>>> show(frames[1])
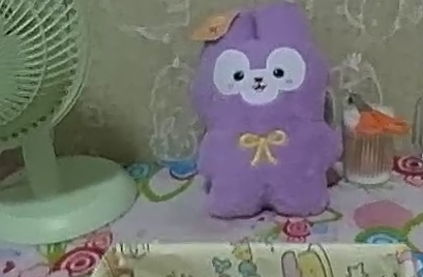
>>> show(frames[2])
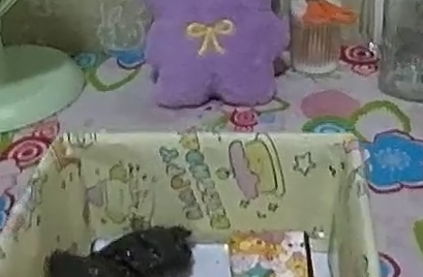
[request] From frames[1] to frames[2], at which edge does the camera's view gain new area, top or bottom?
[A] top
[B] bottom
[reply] B
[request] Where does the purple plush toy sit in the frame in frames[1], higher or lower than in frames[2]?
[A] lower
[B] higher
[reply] A
